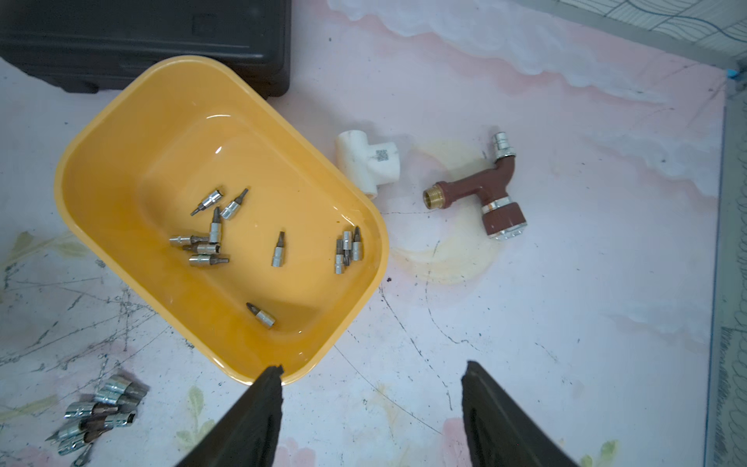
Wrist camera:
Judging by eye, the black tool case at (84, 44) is 20.7 cm from the camera.
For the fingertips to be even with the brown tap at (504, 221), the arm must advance 17.2 cm.
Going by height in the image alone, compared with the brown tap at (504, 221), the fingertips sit lower.
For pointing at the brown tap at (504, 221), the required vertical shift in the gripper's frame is down.
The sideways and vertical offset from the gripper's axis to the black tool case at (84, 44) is 22.9 cm left and 11.7 cm up.
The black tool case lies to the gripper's left.
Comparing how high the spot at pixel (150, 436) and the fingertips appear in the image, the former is lower.
